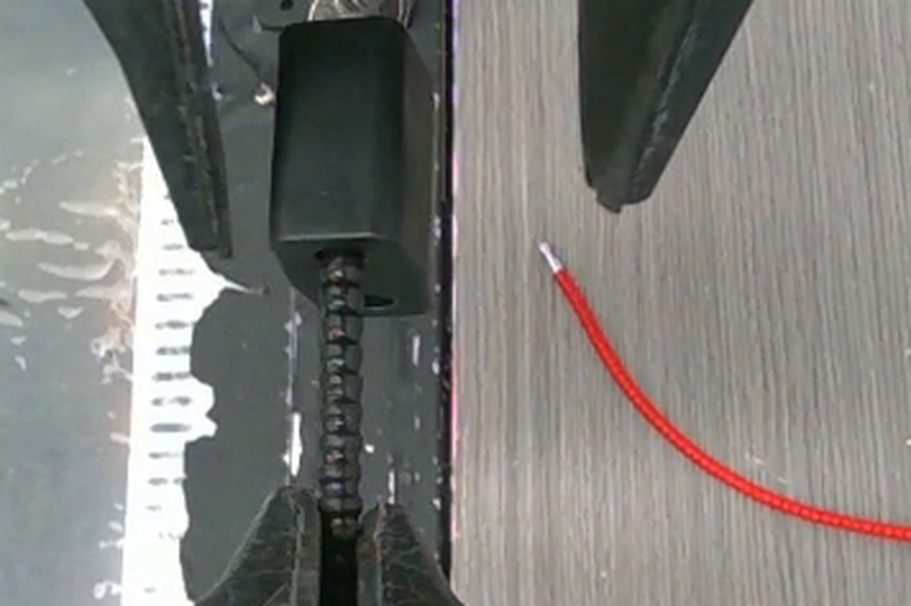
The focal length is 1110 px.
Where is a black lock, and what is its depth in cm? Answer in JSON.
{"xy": [351, 98], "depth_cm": 13.6}
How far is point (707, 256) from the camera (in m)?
0.437
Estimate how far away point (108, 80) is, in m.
0.486
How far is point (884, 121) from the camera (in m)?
0.436
